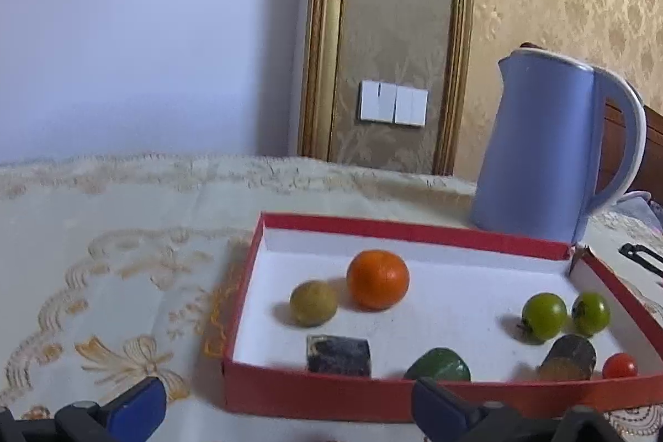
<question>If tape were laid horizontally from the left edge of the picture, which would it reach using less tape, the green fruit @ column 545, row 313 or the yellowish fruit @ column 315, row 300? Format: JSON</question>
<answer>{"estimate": "the yellowish fruit"}</answer>
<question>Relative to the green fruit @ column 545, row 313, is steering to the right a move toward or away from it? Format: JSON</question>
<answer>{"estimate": "toward"}</answer>
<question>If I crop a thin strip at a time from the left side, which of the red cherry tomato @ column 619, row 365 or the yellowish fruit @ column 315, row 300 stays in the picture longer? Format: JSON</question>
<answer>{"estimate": "the red cherry tomato"}</answer>
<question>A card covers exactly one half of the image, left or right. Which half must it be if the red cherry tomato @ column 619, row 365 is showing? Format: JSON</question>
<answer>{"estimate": "left"}</answer>
